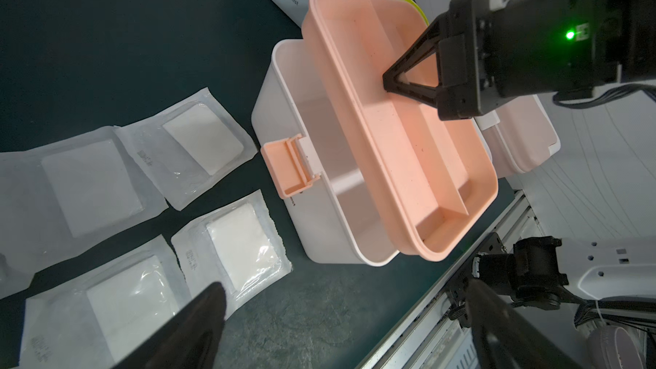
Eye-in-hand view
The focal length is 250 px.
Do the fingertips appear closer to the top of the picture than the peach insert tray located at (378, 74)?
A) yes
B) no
B)
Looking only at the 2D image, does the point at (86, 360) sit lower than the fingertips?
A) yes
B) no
A)
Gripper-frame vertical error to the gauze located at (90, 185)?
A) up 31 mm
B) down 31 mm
B)
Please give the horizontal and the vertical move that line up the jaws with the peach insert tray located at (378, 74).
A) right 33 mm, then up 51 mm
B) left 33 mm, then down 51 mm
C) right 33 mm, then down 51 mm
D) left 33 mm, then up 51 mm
A)
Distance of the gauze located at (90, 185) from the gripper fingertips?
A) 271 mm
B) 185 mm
A)
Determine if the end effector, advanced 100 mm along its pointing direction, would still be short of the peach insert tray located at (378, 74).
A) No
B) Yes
B)
